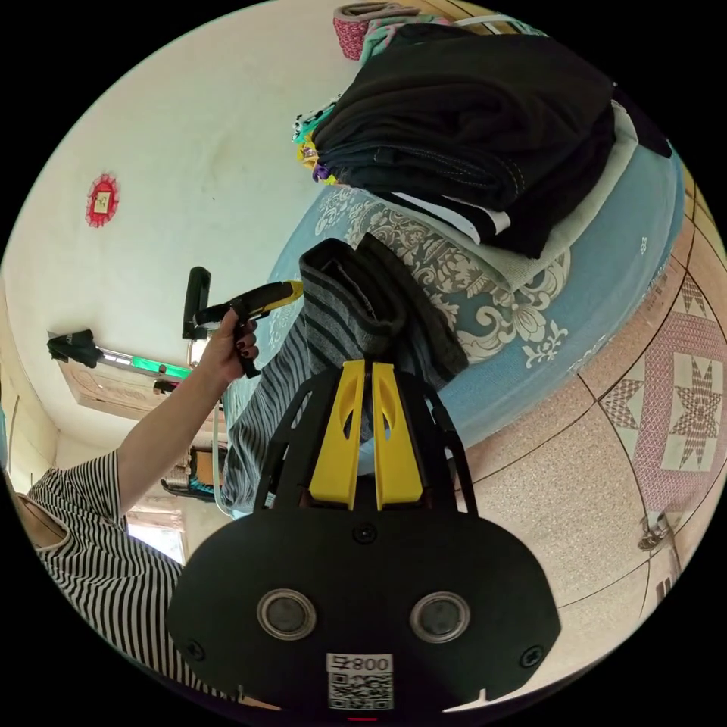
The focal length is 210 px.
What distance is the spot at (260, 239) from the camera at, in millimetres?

About 937 millimetres from the camera.

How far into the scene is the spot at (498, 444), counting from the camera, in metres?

Looks like 0.706 metres.

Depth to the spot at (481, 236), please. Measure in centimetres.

It's 15.2 centimetres away.

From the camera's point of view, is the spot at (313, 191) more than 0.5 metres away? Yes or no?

yes

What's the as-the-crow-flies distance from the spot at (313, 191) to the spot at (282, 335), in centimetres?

80.8 centimetres

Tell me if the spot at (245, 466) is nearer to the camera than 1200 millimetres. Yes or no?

yes

